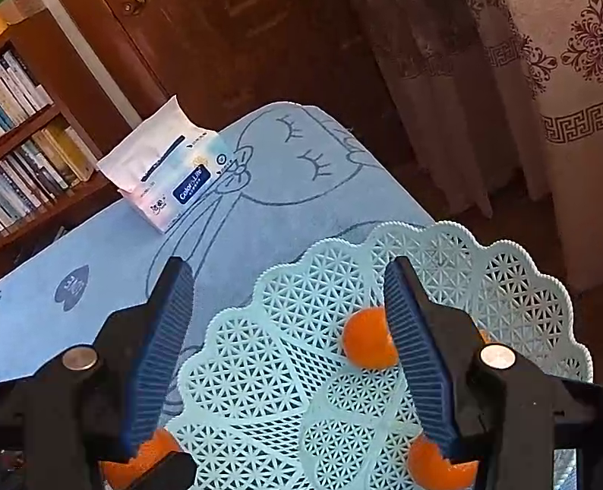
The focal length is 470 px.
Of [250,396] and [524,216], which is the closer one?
[250,396]

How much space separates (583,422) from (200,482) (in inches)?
8.23

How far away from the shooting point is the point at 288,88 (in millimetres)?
1407

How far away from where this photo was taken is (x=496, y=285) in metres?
0.245

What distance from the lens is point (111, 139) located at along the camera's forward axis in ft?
4.327

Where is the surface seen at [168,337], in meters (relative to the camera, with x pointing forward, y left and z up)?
(0.102, 0.030, -0.022)

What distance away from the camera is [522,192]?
1.101m

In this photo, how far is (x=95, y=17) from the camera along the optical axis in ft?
3.978

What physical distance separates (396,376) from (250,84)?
1.281m

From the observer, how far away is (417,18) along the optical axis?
85.4cm

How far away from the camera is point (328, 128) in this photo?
52.3cm

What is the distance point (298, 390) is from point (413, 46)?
0.855m

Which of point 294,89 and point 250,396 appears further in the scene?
point 294,89

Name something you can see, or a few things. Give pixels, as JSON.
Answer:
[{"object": "held orange", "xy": [146, 459]}]

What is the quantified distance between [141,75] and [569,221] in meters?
1.267

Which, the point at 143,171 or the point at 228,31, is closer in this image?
the point at 143,171

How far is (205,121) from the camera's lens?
4.809 feet

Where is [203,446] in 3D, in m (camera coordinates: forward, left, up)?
(0.247, 0.053, -0.117)
